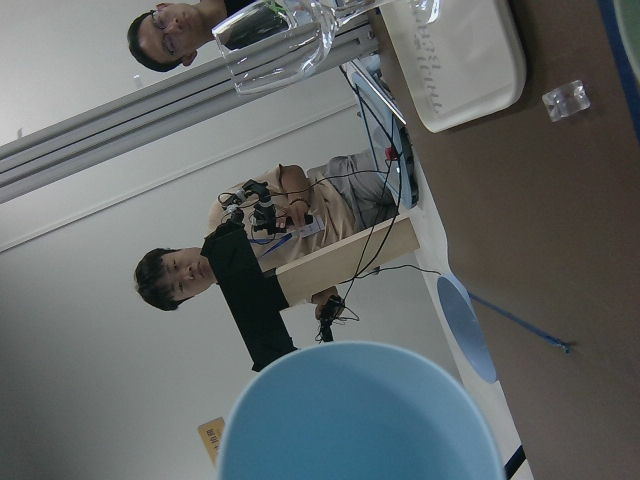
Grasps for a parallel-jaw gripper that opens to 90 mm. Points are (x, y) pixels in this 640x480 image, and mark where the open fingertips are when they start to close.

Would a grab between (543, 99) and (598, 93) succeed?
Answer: Yes

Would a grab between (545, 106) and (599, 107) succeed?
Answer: Yes

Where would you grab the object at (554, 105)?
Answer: [[555, 63], [579, 135]]

